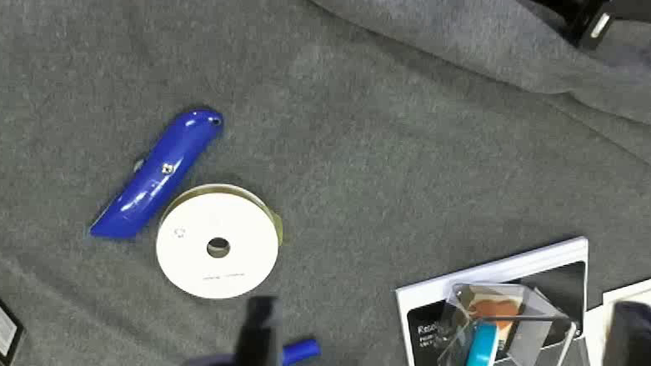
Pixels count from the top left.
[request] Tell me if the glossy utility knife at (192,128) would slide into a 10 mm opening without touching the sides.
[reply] No
